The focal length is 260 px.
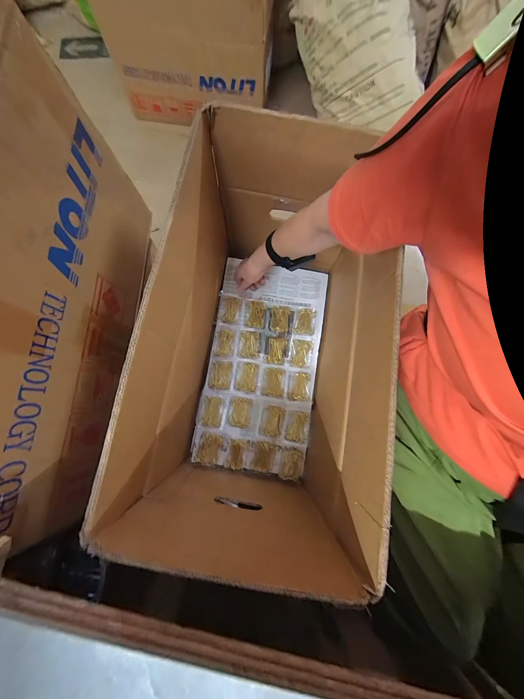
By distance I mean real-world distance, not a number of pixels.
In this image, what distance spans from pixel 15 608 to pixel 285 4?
1701mm

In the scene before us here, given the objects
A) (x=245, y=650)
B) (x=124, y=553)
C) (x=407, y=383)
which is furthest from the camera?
(x=407, y=383)

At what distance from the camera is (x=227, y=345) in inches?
27.61

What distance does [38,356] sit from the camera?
1.033 ft

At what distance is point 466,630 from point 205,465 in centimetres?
51.9

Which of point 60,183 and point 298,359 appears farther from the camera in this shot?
point 298,359

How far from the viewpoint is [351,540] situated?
0.37m

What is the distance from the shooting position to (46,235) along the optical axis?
318 mm

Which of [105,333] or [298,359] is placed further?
[298,359]

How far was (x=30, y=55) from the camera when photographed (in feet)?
0.90

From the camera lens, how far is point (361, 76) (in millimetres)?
925

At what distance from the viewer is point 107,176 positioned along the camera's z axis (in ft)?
1.39

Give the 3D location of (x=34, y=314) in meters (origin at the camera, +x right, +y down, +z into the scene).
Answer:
(-0.268, -0.041, 0.307)

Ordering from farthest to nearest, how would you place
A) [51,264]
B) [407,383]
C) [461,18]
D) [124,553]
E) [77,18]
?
[77,18], [461,18], [407,383], [51,264], [124,553]

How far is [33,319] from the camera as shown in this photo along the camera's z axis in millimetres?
306

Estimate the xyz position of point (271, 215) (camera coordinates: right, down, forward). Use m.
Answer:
(0.021, -0.304, 0.592)

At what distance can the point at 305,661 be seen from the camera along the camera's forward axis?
8.53 inches

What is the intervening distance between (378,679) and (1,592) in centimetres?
32.3

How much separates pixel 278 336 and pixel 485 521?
0.52 m

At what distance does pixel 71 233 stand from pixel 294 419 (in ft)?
1.88

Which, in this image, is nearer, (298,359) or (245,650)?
(245,650)

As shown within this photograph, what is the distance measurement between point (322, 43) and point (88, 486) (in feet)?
5.00

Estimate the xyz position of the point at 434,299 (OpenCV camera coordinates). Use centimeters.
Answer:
(16.7, -4.8, 25.3)
